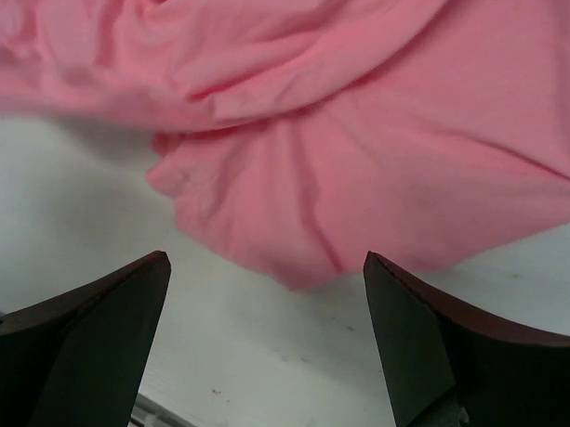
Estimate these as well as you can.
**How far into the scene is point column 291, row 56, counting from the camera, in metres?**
about 0.207 metres

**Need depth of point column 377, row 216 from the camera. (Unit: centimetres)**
about 21.2 centimetres

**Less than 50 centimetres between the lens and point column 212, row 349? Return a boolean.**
true

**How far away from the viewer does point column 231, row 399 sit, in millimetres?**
about 281 millimetres

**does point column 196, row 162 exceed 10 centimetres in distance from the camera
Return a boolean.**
true

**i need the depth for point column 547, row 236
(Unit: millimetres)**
about 183 millimetres

